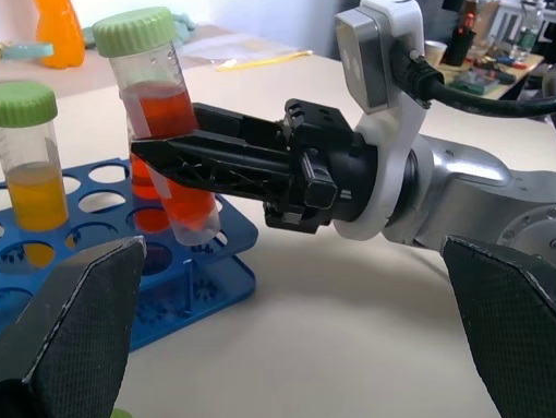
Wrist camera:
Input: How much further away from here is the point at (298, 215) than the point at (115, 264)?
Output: 13.2 cm.
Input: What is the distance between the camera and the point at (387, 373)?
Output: 23.6 cm.
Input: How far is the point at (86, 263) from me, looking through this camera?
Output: 7.5 cm.
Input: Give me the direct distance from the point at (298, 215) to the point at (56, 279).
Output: 15.3 cm.
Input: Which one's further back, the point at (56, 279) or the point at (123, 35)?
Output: The point at (123, 35).
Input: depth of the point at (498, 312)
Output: 8.2 cm.
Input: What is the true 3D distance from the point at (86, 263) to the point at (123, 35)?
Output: 12.4 cm.
